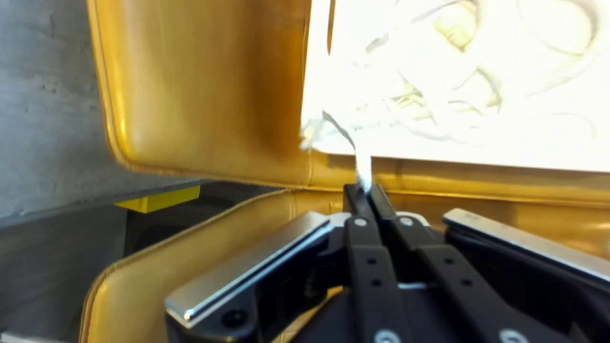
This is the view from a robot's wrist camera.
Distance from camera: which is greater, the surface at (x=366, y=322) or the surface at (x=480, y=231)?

The surface at (x=480, y=231).

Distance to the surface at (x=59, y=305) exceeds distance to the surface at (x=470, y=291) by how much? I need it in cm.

About 107.4 cm.

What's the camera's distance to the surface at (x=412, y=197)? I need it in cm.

About 44.5 cm.

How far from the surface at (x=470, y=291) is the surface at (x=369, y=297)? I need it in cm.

About 2.5 cm.

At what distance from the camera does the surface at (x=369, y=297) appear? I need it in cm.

About 8.1 cm.

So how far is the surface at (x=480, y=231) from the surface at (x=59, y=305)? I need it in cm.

About 141.8 cm.

